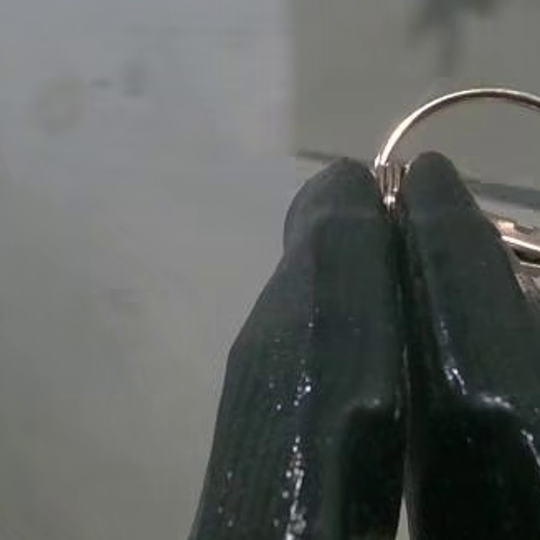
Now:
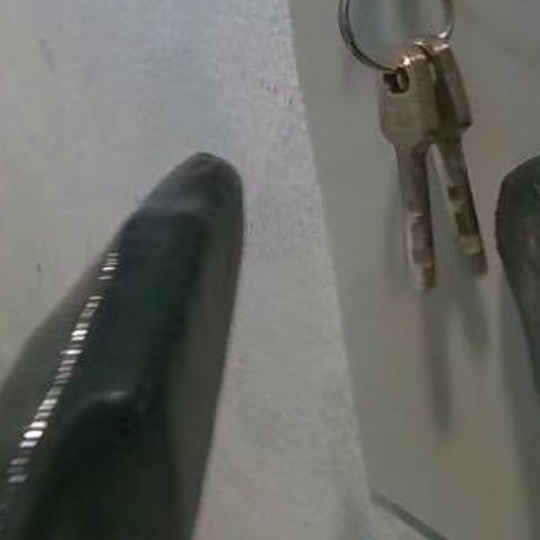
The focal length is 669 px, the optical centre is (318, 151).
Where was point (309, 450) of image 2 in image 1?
[244, 184]
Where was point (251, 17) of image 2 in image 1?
out of view
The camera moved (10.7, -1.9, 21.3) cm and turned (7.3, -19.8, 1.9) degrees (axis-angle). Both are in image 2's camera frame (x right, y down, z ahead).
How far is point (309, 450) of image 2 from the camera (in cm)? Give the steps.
Same point in image 1: (244, 184)
Lens distortion: small
Corrected for the turn = (244, 184) rotated by (-7.3, 19.8, -1.9) degrees = (482, 272)
Parallax in y = 272 − 450 = -178 px
Pixels from centre = 272 − 151 = 121 px
Depth = (focal length × move down − pixels from centre × move ahead) ÷ parallax = (669 × (-1.9) − 121 × 21.3) ÷ (-178) = (-1271.1 − 2577.3) ÷ (-178) = -3848.4 ÷ (-178) = 21.6 cm
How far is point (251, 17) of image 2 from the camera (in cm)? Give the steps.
Same point in image 1: out of view, so can't triangulate
Depth ≈ 17.9 cm
